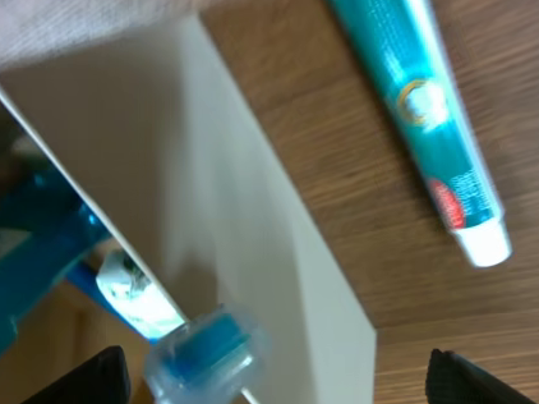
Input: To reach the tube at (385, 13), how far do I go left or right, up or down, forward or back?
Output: right 0.033 m / up 0.075 m / forward 0.086 m
